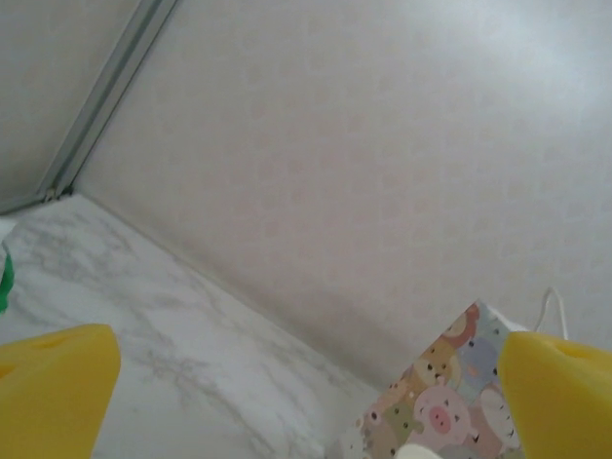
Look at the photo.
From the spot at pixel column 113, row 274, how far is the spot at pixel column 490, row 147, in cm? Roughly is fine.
55 centimeters
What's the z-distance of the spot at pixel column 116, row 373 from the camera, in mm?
97 millimeters
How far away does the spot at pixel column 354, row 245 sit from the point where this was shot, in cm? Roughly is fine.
62 centimeters
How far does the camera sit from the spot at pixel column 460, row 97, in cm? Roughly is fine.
54 centimeters
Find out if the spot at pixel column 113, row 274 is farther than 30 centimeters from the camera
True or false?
True
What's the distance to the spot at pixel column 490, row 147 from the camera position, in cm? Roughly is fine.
56 centimeters
